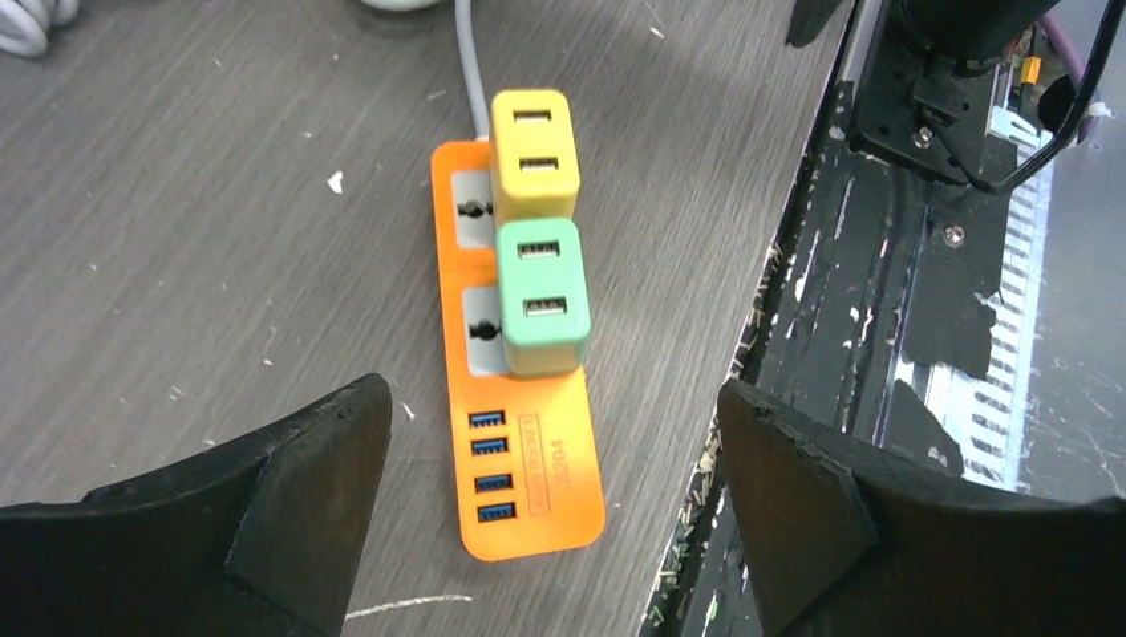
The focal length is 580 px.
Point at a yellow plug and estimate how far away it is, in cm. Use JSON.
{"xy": [533, 158], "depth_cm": 18.1}
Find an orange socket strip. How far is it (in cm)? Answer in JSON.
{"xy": [537, 516], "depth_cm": 19.0}
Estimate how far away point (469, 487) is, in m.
0.190
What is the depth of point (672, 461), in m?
0.234
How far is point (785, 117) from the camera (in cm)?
30.1
